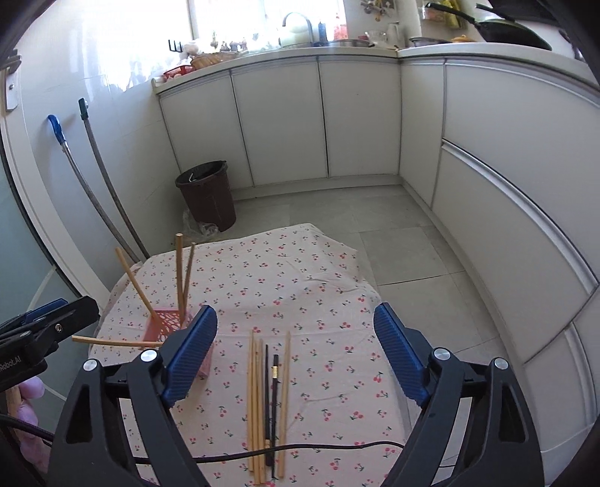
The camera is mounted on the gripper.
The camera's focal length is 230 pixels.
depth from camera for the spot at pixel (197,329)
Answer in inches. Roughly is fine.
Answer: It's roughly 4 inches from the lens.
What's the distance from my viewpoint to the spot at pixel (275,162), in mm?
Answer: Somewhere near 1144 millimetres.
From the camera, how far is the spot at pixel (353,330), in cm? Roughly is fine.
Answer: The depth is 36 centimetres.
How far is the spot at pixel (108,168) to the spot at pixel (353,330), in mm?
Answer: I get 921 millimetres.
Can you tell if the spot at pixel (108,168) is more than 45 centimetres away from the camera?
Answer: yes
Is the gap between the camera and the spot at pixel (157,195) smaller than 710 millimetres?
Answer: no
